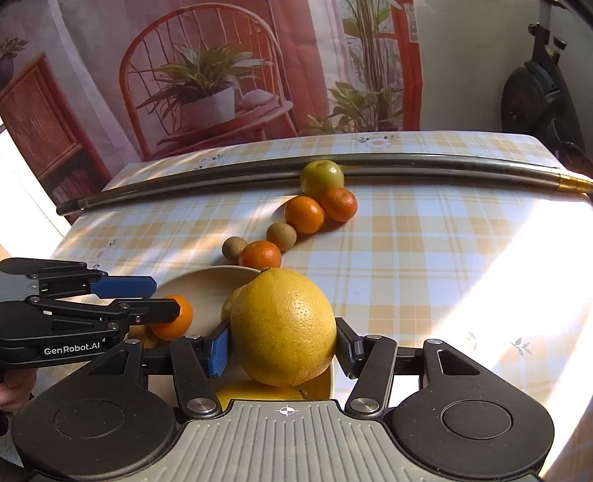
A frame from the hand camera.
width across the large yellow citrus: 5 centimeters
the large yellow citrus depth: 11 centimeters
